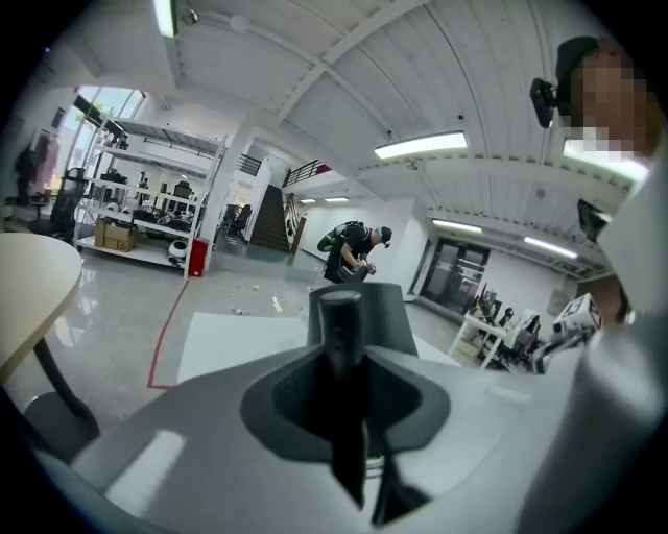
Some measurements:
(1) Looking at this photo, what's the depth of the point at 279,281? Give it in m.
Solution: 3.00 metres.
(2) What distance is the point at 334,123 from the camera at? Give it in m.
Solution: 1.99 metres.
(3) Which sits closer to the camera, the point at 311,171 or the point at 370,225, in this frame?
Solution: The point at 370,225.
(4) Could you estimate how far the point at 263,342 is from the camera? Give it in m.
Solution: 0.33 metres.
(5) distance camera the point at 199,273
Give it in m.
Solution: 1.86 metres.
